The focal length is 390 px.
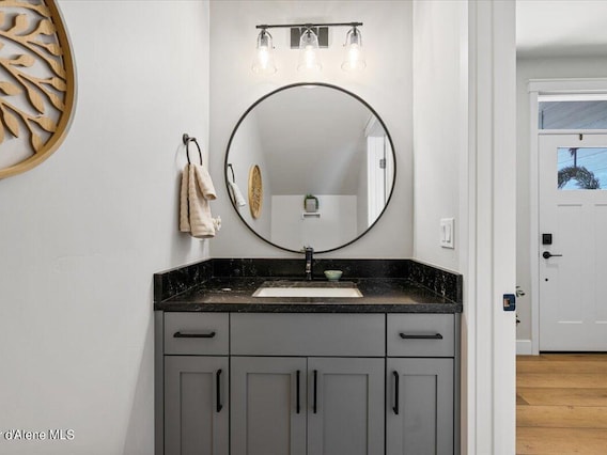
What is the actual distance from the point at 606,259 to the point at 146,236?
3.88 metres

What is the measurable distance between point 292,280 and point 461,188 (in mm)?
1065

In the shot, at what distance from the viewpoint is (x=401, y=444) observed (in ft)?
4.73

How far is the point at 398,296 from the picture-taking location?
162cm

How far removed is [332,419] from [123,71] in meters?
1.41

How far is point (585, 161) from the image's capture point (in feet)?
11.4

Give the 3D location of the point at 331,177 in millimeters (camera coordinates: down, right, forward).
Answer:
(-283, 162, 2204)

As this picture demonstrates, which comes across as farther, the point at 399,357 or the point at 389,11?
the point at 389,11

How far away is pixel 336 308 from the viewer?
4.79 ft

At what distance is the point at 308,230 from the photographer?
7.26 feet

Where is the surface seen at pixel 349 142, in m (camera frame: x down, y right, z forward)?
(-0.48, 0.26, 2.20)

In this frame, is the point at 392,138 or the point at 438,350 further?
the point at 392,138

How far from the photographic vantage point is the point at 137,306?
1.34 metres

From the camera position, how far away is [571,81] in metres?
3.43

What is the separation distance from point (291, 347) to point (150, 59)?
1.18 m

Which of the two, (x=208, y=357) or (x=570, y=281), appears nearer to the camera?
(x=208, y=357)

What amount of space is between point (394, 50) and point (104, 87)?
1627mm

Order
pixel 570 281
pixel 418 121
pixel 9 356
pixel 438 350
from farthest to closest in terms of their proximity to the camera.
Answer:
pixel 570 281, pixel 418 121, pixel 438 350, pixel 9 356

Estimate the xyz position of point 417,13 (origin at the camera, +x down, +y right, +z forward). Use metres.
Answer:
(-1.15, 0.61, 2.08)

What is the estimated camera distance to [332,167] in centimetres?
220

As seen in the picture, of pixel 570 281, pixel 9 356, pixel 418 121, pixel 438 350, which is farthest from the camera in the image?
pixel 570 281

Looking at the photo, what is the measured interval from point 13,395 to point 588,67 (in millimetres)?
4475

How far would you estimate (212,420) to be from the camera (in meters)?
1.47
